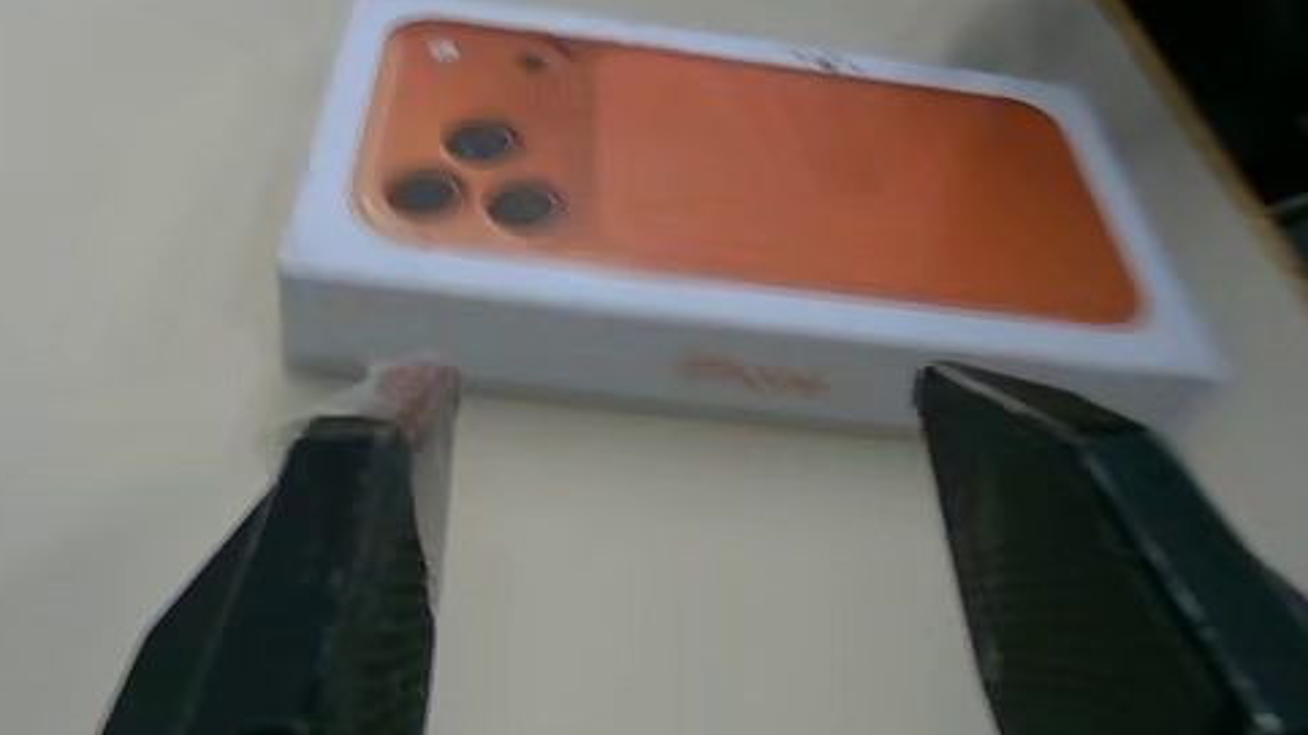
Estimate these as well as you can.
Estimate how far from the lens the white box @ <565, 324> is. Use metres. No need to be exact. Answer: about 0.19 m
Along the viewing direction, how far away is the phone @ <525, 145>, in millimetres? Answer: about 207 mm
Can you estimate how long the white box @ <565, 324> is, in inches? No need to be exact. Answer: about 7 in
